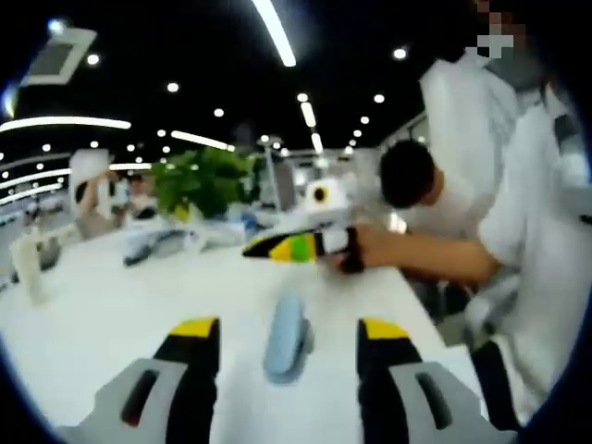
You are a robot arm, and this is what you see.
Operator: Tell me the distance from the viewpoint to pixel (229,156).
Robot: 19.6 inches
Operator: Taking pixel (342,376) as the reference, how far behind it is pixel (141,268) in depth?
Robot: 7.9 inches
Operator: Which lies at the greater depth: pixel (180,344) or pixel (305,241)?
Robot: Pixel (305,241)
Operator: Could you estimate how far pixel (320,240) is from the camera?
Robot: 8.7 inches
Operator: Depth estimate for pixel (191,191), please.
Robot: 17.0 inches
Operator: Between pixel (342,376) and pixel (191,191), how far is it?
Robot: 18.7 inches
